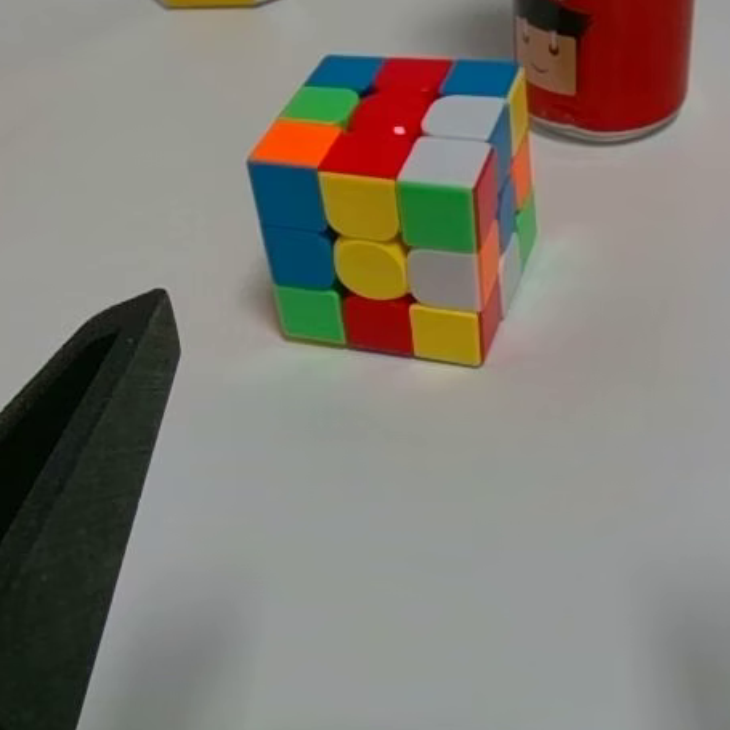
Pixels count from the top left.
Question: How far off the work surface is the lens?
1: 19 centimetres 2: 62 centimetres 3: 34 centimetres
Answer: 1

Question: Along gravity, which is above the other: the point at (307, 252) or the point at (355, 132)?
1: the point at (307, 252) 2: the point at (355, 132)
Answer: 2

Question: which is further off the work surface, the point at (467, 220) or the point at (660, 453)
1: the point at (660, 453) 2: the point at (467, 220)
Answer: 2

